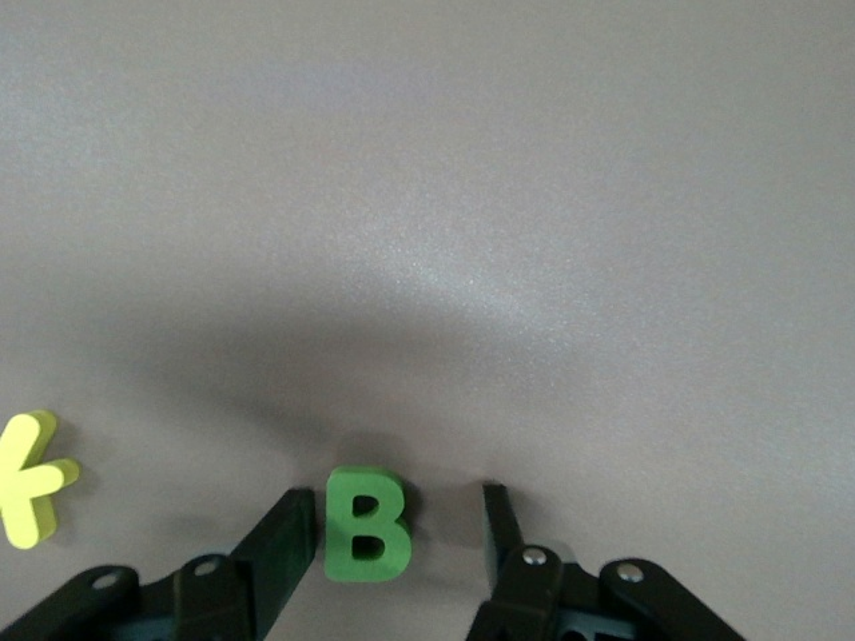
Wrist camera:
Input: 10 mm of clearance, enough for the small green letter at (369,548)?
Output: no
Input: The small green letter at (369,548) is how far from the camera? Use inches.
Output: I'd estimate 5.8 in.
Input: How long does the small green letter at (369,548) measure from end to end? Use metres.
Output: Best guess, 0.032 m.
